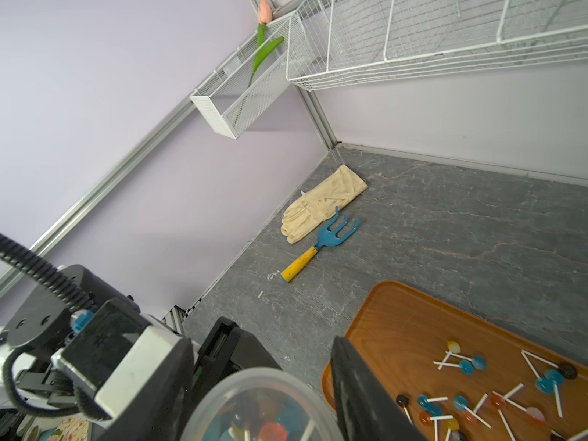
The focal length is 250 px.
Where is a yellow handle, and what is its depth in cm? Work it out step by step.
Location: (292, 270)
Opposite edges: (283, 279), (315, 247)
Size in pixels = √((315 − 283)² + (279 − 247)²) = 45 px
Real size ≈ 10.1 cm
Distance = focal length × real size ÷ size in pixels = 250 × 10.1 ÷ 45 = 56.1 cm
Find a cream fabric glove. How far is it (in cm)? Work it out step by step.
Location: (312, 208)
Opposite edges: (282, 232), (357, 175)
Size in pixels = √((357 − 282)² + (232 − 175)²) = 94 px
Real size ≈ 24.2 cm
Distance = focal length × real size ÷ size in pixels = 250 × 24.2 ÷ 94 = 64.4 cm
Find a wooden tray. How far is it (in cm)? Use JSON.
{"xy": [402, 326], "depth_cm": 39.7}
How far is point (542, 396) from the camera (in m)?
0.280
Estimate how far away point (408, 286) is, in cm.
42.1
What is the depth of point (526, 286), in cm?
34.5
